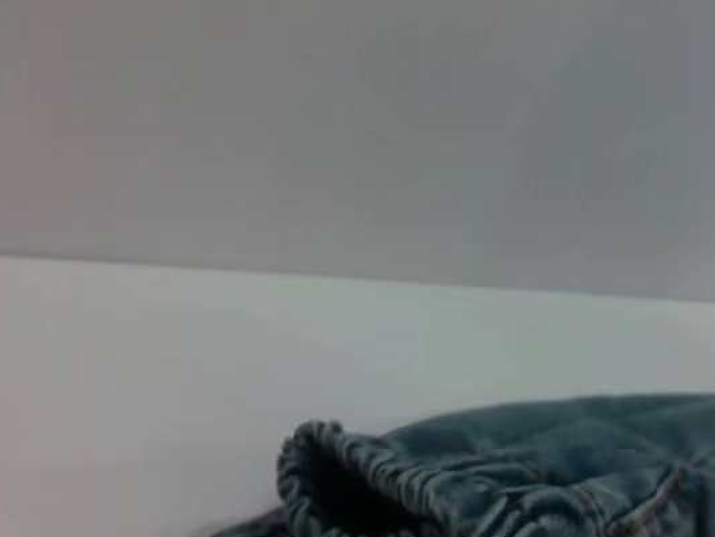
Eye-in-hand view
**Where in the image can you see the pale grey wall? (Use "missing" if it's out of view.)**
[333, 94]

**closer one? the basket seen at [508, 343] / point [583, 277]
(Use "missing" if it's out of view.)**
missing

